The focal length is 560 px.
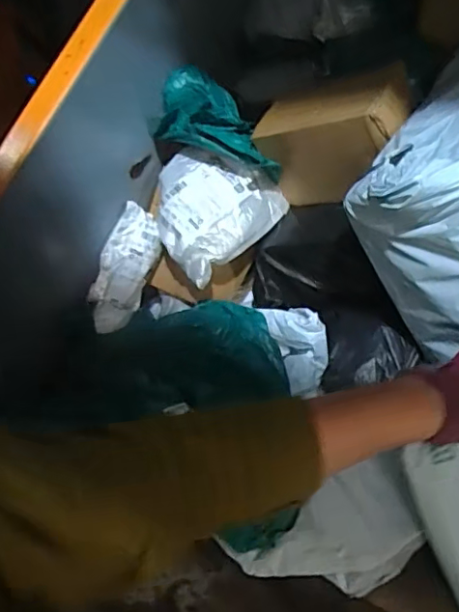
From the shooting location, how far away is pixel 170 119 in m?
0.670

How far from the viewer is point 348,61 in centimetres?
70.7

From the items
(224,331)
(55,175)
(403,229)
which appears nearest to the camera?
(403,229)

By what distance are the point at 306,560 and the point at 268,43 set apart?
24.91 inches

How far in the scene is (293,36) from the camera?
74.1 centimetres

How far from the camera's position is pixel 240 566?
0.579 metres

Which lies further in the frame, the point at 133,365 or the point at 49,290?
the point at 49,290

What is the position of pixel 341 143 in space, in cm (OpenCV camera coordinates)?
(11.8, -17.2, 57.4)

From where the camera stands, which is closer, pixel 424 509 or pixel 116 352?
pixel 424 509

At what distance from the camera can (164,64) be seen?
729 mm

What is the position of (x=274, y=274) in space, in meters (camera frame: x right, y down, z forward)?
(0.056, -0.040, 0.687)

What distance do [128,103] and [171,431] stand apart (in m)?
0.515

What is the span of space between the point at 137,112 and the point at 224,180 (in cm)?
17.3

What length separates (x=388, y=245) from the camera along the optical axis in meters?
0.488

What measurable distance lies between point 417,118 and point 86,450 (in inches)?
17.01

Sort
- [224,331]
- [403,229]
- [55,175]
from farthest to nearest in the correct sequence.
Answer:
[55,175], [224,331], [403,229]

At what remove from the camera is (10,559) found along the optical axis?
0.260 metres

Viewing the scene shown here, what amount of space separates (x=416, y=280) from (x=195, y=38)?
1.482ft

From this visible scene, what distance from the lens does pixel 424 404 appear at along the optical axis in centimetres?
38.7

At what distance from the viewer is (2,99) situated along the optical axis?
70.11 inches

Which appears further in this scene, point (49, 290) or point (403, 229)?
point (49, 290)

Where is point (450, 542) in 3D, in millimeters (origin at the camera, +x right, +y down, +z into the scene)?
(186, 197, 478)

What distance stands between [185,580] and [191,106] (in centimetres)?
52.3
